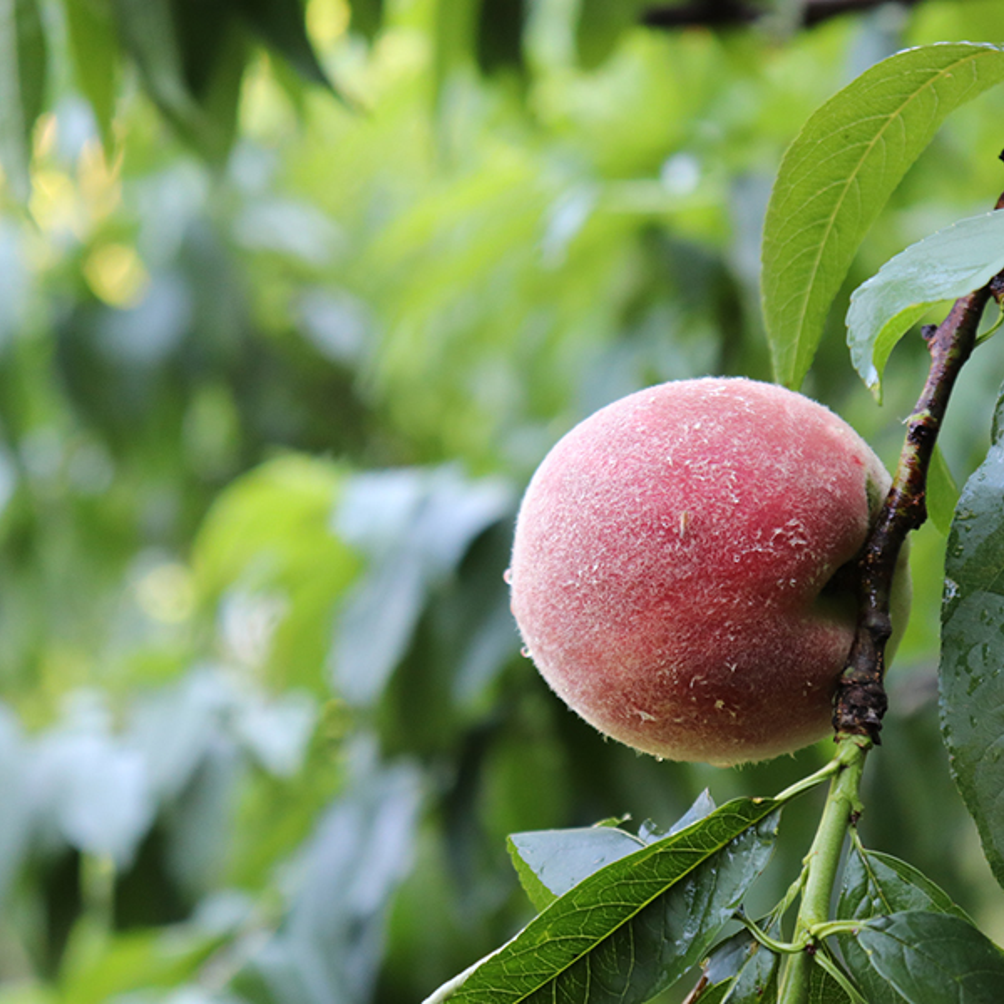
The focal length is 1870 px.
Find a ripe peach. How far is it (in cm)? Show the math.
Position in the image: (696, 566)
Edge pixels: (643, 750), (753, 382)
Apparent size = √((753 − 643)² + (750 − 382)²) = 384 px
Real size ≈ 7.1 cm
Distance from the camera = focal length × real size / apparent size = 1870 × 7.1 / 384 = 34.6 cm
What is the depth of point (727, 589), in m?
0.34
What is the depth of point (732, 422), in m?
0.35
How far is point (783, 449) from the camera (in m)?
0.35
